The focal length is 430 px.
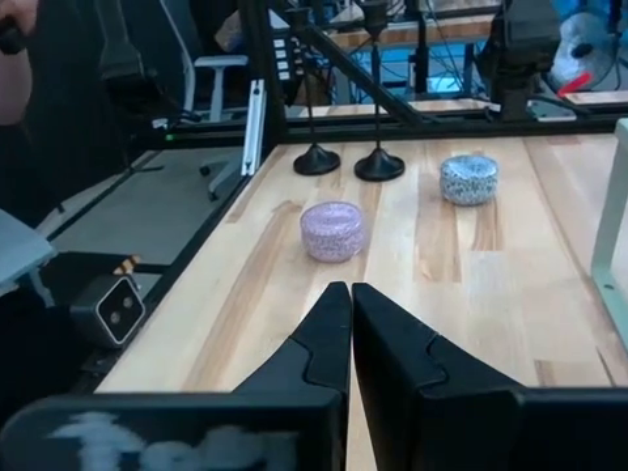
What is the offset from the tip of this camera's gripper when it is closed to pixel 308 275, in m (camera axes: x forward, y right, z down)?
(0.300, -0.017, 0.020)

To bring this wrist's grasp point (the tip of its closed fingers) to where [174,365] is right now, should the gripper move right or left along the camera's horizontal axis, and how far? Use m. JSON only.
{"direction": "left", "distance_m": 0.121}

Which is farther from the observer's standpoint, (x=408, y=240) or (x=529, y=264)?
(x=408, y=240)

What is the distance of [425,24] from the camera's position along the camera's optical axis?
1480mm

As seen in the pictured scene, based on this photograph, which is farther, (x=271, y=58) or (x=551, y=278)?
(x=271, y=58)

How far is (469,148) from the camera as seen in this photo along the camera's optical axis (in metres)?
0.60

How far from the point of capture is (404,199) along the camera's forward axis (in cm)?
50.6

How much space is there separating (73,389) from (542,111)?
2.202 ft

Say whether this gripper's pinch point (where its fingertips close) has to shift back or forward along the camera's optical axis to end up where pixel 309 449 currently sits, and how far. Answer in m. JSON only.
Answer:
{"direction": "back", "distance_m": 0.075}

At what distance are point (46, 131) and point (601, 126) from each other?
8.929 ft

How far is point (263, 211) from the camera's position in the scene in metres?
0.53

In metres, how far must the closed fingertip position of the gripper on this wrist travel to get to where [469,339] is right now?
0.24

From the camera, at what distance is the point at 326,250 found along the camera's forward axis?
1.334 ft

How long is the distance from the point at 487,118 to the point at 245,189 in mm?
374

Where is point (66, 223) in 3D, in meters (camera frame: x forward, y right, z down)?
(2.428, -1.415, -0.071)

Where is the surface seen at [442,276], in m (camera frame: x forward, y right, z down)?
(0.383, 0.116, 0.037)

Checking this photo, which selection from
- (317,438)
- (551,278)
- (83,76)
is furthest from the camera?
(83,76)

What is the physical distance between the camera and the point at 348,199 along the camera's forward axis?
1.716 feet

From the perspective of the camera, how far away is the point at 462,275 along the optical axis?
381 mm

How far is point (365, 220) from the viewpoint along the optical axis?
1.568ft

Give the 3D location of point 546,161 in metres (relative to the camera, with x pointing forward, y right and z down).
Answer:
(0.538, 0.297, -0.095)

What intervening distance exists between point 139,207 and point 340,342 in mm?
2628

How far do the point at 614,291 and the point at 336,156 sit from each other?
1.252 feet

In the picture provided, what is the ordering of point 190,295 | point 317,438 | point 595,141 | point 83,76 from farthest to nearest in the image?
point 83,76, point 595,141, point 190,295, point 317,438

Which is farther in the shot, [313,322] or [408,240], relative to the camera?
[408,240]

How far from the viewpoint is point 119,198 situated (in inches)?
103.22

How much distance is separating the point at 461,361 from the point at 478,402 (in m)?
0.02
